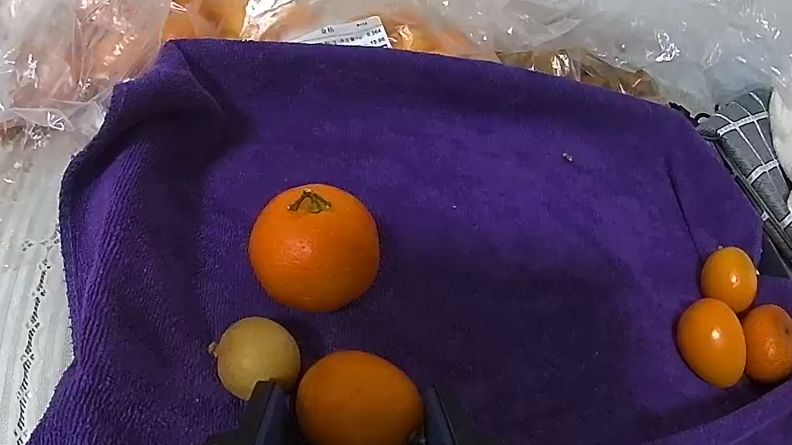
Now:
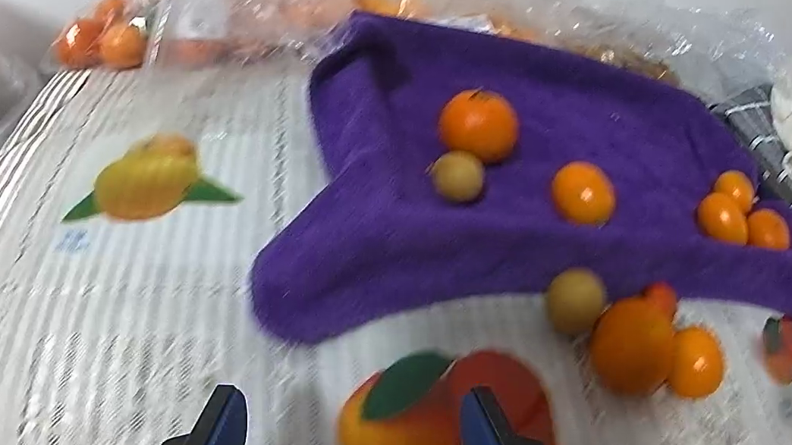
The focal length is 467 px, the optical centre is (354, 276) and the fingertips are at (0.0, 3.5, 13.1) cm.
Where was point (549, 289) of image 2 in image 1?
out of view
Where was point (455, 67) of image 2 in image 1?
[323, 107]
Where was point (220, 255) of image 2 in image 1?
out of view
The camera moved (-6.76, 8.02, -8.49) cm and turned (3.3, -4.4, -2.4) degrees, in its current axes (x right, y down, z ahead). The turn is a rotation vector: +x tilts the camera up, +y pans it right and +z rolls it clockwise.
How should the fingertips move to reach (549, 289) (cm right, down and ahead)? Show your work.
In image 1: out of view, so can't triangulate
Estimated depth ~ 18.3 cm
Right of the camera ~ 8.2 cm
Down from the camera ~ 0.5 cm
From the fingertips = (right, down, depth) - fingertips = (8.2, 0.5, 18.3) - (0.0, 3.5, 13.1) = (8.2, -3.0, 5.2) cm
Would the fingertips close on that exact spot? no
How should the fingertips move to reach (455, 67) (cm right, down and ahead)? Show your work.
In image 1: (323, 107)
Lens distortion: too large to triangulate
Estimated depth ~ 30.8 cm
Right of the camera ~ 7.3 cm
Down from the camera ~ -15.1 cm
From the fingertips = (right, down, depth) - fingertips = (7.3, -15.1, 30.8) - (0.0, 3.5, 13.1) = (7.3, -18.6, 17.7) cm
Would the fingertips close on that exact spot? no
